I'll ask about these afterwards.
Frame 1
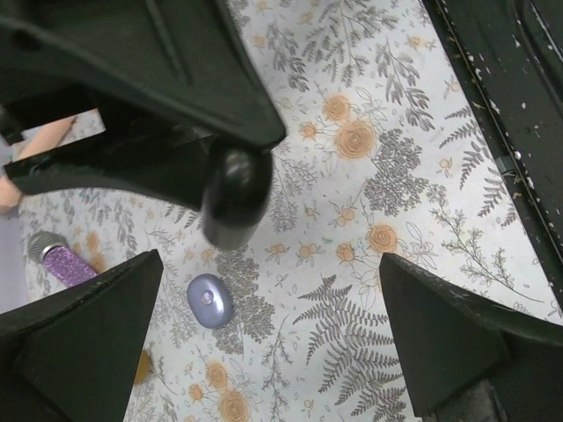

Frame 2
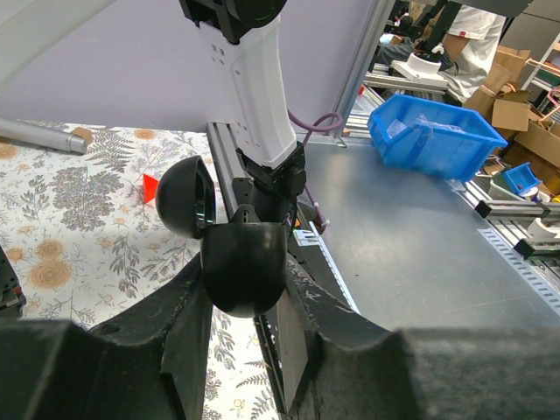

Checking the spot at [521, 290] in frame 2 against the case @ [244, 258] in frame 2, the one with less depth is the case @ [244, 258] in frame 2.
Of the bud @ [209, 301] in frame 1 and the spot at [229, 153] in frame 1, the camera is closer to the spot at [229, 153] in frame 1.
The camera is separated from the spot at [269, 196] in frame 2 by 53 centimetres.
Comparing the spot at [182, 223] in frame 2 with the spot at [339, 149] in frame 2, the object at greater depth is the spot at [339, 149] in frame 2.
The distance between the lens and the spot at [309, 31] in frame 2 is 74 centimetres.
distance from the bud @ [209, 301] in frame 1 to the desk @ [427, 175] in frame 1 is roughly 26 centimetres
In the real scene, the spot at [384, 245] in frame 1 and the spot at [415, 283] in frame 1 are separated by 26 centimetres, point to point.
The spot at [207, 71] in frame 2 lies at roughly 73 centimetres from the camera.
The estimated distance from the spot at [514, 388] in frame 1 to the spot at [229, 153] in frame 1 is 10 centimetres.
